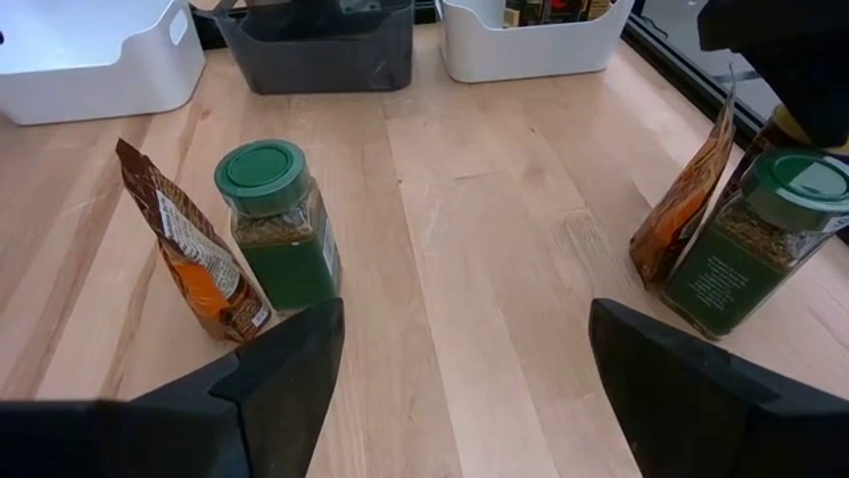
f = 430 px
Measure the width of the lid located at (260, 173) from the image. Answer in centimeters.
My estimate is 4.1 cm.

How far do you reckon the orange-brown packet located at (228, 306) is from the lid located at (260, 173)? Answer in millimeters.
I'd say 80 mm.

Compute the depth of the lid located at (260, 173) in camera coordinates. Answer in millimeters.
It's about 211 mm away.

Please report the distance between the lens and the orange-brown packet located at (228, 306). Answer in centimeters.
Estimated at 23.8 cm.

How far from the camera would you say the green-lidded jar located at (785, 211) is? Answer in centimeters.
Estimated at 19.6 cm.

